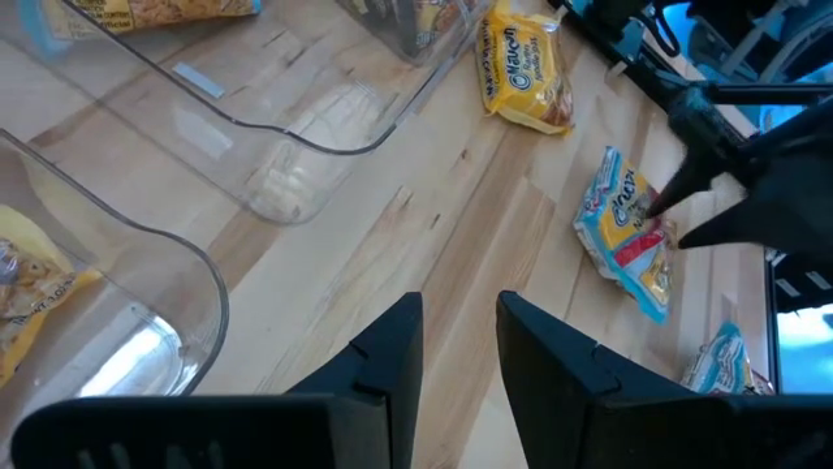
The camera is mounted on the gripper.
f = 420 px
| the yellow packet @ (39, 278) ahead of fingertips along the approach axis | 0.069 meters |
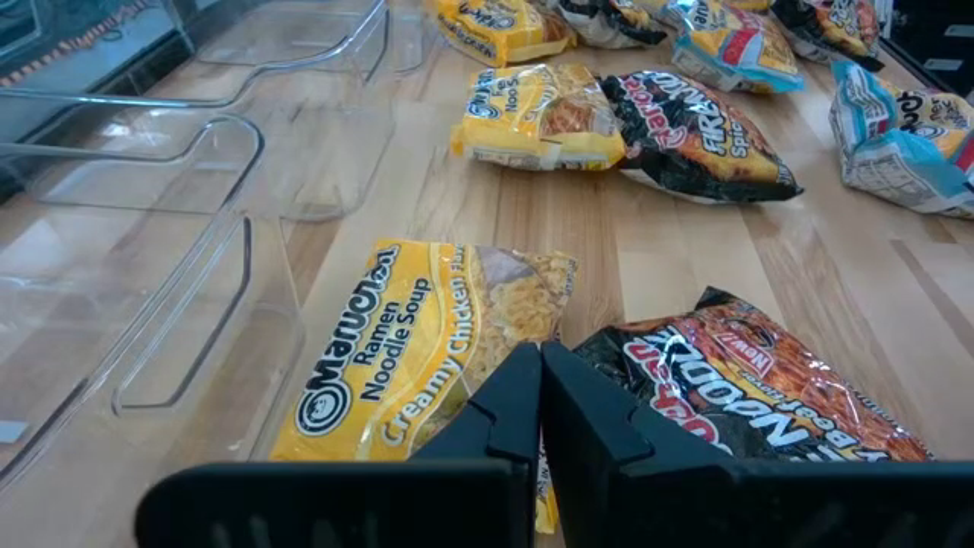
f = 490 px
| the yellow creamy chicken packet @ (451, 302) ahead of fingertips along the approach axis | 0.115 meters |
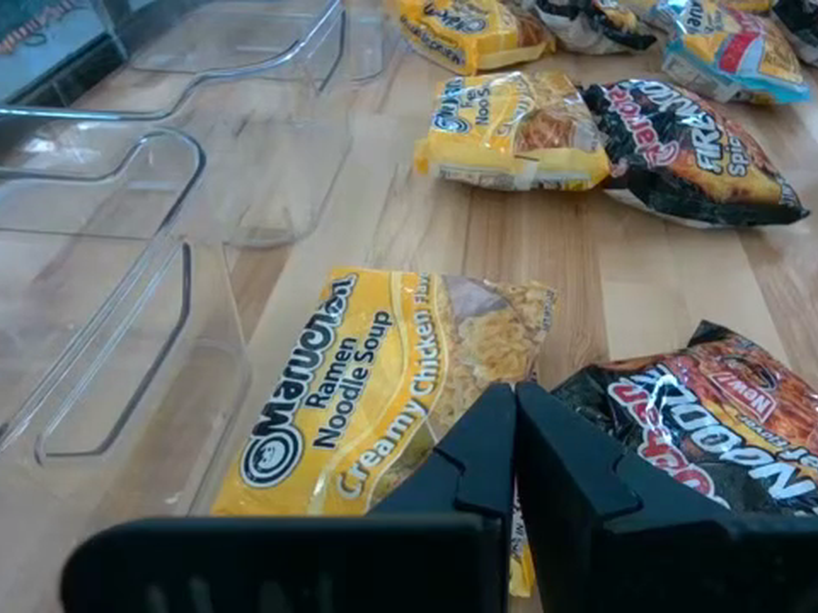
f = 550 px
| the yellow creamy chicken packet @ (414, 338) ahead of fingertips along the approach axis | 0.115 meters |
